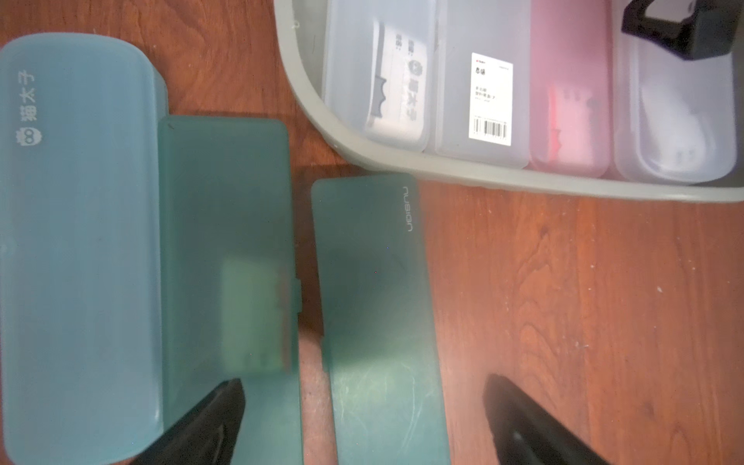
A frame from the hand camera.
- Turning the photo upside down by flipping it top to bottom, on which side would the light blue case at <83, 100> appear, left or right?
= left
- If the photo were flipped vertically, which side would the light blue case at <83, 100> be on, left or right?
= left
